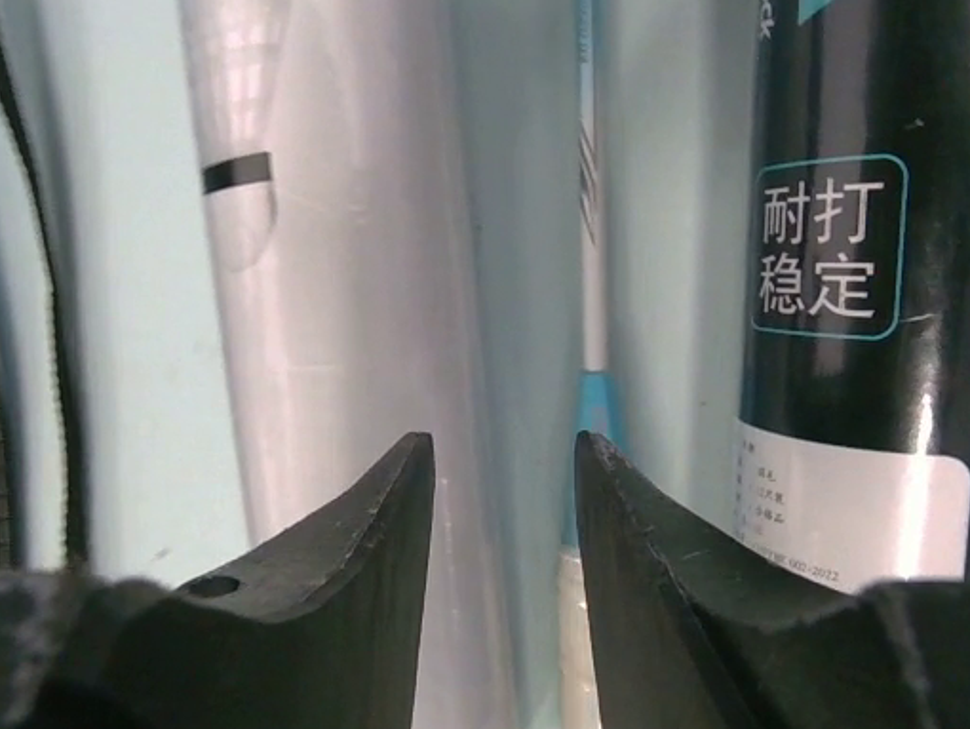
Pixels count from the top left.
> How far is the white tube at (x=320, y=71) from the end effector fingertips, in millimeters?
87
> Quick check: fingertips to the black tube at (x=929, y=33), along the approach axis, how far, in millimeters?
44
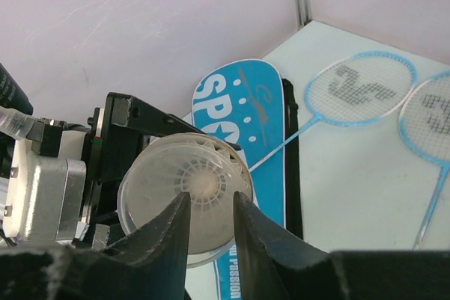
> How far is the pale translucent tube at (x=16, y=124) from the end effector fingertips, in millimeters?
112
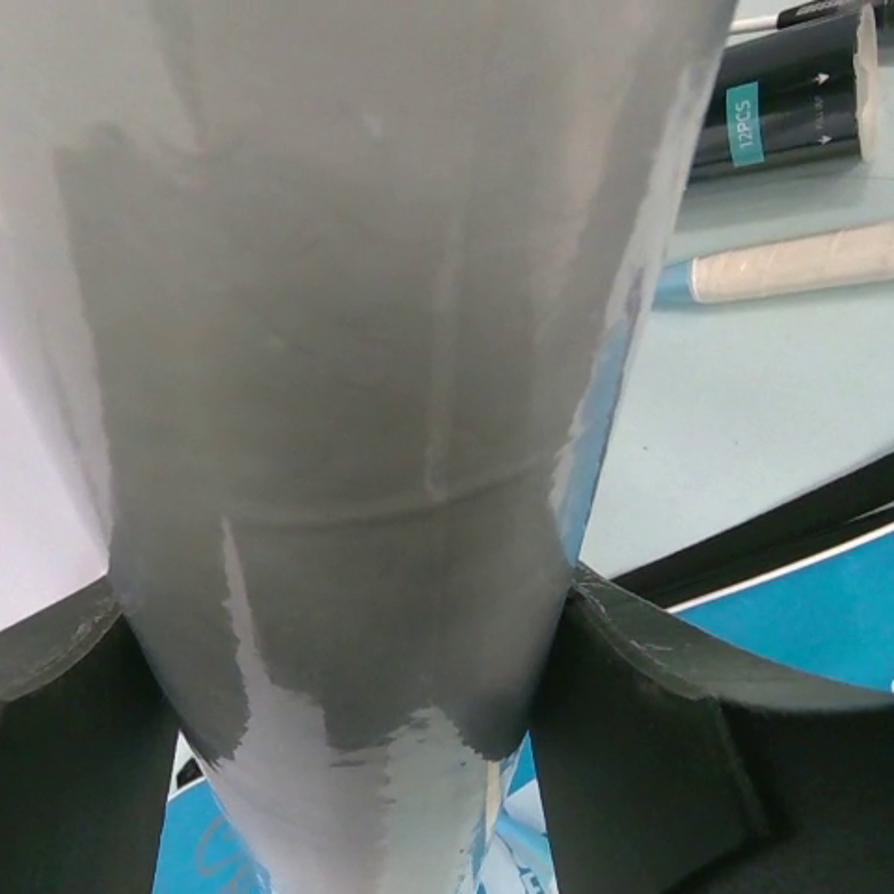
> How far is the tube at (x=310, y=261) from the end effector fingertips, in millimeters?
104
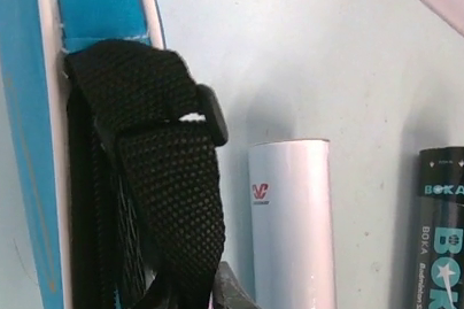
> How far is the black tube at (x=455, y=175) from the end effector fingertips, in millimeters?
353
